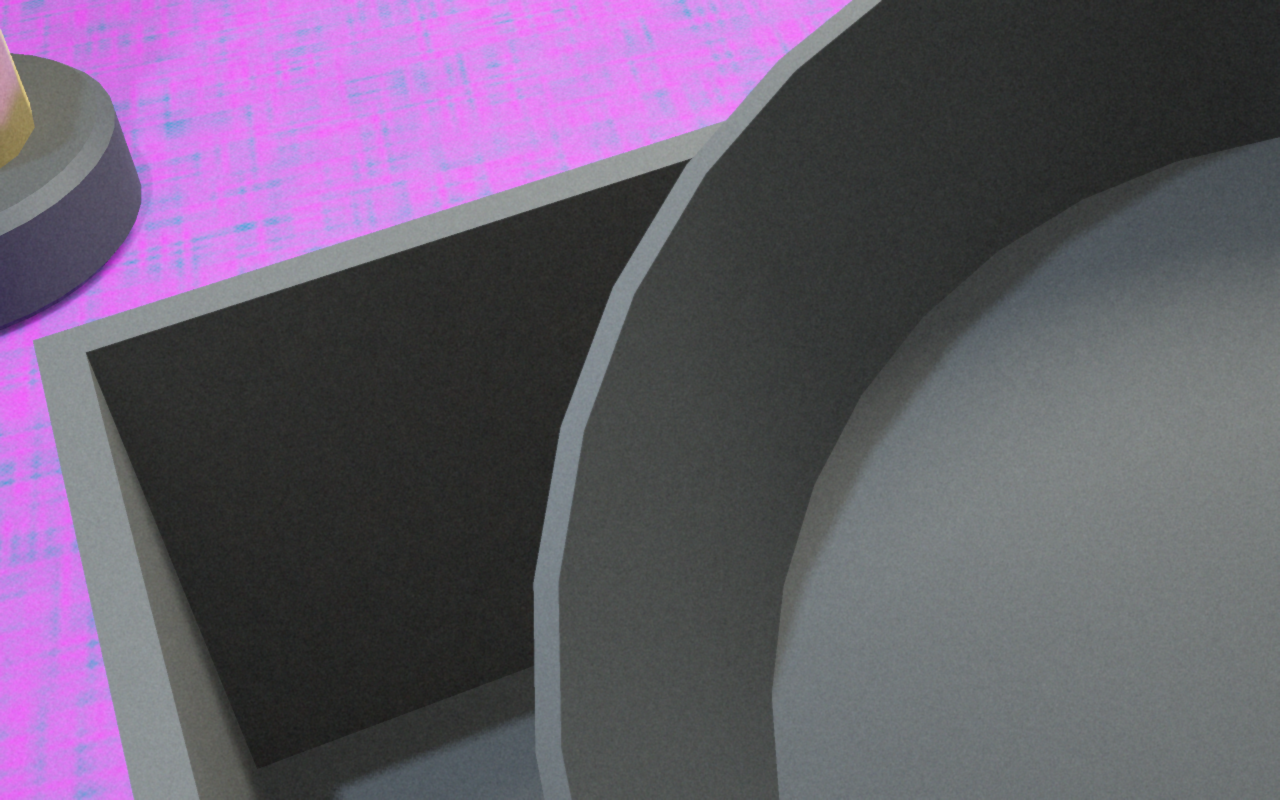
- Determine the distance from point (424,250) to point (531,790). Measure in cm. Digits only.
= 12.0
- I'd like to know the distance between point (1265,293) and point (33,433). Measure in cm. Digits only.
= 33.1
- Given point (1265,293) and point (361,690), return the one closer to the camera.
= point (1265,293)
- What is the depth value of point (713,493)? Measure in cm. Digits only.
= 25.1
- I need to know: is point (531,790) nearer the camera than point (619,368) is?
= No.
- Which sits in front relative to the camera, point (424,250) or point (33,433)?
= point (424,250)
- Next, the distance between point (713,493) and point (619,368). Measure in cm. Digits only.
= 2.5
